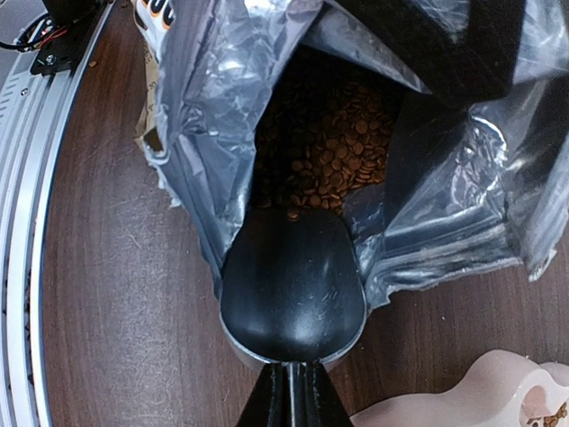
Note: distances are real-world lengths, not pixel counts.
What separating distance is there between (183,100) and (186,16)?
0.076 feet

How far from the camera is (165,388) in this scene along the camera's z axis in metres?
0.18

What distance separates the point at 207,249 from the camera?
0.11 m

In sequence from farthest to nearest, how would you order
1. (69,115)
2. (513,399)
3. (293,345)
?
(69,115), (513,399), (293,345)

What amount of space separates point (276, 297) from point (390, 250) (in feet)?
0.16

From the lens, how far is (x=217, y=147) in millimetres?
90

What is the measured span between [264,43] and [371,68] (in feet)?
0.09

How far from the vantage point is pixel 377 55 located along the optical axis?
66mm

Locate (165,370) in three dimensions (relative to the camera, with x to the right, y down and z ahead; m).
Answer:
(-0.082, 0.108, 0.180)

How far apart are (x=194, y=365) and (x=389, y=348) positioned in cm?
13.8

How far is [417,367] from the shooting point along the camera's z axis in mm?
194

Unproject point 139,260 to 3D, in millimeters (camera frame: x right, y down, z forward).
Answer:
(-104, 34, 202)

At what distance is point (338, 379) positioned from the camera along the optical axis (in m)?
0.19

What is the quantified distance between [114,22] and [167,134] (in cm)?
34.5

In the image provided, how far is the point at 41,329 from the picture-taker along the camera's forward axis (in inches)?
6.92

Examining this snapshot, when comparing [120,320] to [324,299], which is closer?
[324,299]

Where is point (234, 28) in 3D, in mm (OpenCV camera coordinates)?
(-13, -48, 68)

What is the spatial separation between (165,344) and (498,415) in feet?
0.76

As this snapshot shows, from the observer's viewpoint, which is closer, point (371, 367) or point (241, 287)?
point (241, 287)

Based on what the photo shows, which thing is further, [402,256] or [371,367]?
[371,367]

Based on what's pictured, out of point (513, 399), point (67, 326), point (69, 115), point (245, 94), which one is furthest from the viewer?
point (69, 115)

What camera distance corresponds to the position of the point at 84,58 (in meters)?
0.26

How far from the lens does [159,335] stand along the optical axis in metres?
0.19
